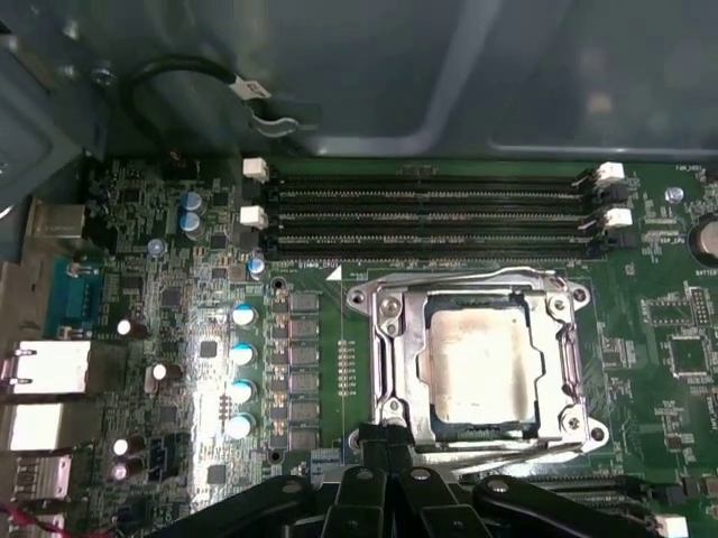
depth to the cpu at pixel 479,368 = 173 millimeters
viewer distance to pixel 536,400 = 173 millimeters
pixel 699,405 depth estimate = 183 millimeters
pixel 339,314 z distance from camera = 182 millimeters
camera-nearest of pixel 661,258 and pixel 56,79 = pixel 56,79
depth at pixel 357,336 = 180 millimeters
